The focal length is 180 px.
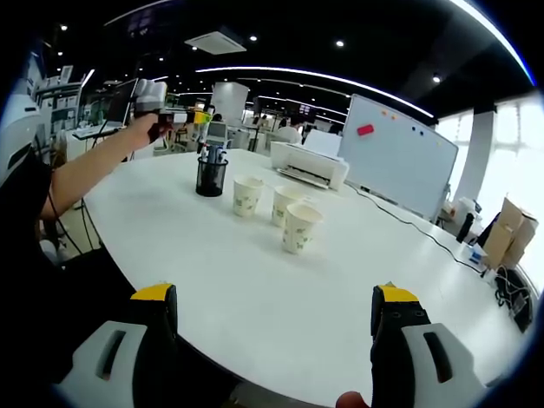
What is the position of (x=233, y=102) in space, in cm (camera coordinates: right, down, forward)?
(-118.1, -313.5, 487.7)

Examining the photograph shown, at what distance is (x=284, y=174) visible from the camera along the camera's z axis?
939 millimetres

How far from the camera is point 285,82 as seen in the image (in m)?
4.59

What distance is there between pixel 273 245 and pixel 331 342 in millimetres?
225

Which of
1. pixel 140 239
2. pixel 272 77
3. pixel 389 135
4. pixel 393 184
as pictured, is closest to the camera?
pixel 140 239

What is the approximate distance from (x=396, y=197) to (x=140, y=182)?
4.661 ft

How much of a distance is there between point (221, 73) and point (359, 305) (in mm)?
6413

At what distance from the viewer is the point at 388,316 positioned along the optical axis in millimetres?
65

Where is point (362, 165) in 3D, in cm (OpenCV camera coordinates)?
(60.8, -26.3, 110.3)

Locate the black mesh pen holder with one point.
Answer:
(210, 175)

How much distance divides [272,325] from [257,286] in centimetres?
7.3

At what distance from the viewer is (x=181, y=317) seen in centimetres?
17.3

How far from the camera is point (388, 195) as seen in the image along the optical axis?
1084 mm

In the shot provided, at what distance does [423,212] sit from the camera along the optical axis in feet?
3.25

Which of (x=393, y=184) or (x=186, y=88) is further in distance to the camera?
(x=186, y=88)

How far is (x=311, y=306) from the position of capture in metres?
0.24

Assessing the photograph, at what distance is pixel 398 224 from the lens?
68.3cm

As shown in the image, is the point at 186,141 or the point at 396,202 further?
the point at 186,141
